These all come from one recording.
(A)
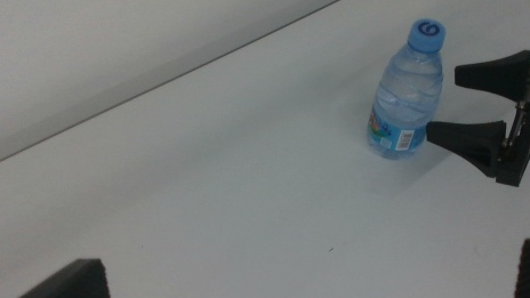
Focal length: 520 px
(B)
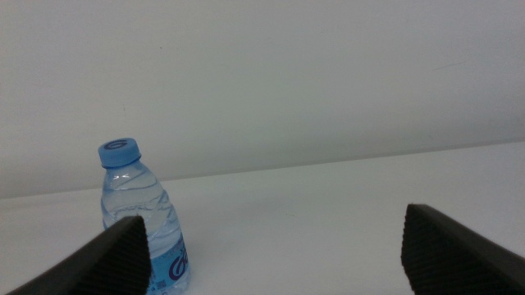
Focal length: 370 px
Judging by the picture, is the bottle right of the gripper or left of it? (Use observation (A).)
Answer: Right.
